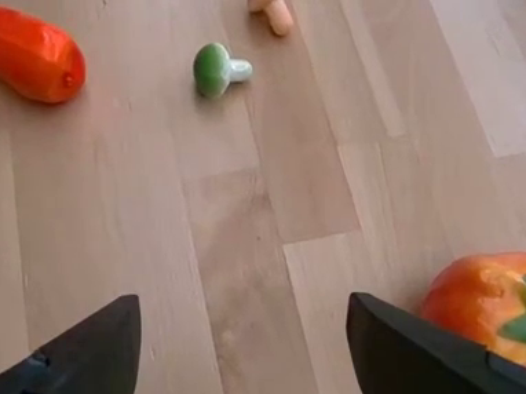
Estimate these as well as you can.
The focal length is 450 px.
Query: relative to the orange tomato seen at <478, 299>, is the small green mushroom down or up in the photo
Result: up
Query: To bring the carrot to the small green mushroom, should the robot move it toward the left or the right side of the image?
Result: right
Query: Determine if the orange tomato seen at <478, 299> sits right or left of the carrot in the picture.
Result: right
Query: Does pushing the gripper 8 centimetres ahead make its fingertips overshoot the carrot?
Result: No.
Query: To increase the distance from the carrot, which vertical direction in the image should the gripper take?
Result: down
